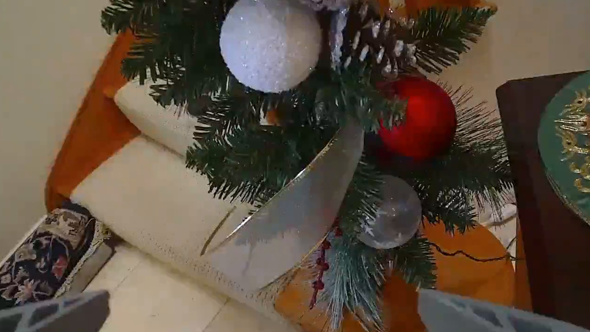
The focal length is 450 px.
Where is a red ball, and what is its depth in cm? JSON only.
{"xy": [422, 135], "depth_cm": 36.0}
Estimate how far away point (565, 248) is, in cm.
28.9
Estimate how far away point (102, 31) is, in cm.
163.2
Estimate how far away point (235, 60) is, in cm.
29.6
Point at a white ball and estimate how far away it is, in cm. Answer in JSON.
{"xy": [269, 32], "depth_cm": 27.8}
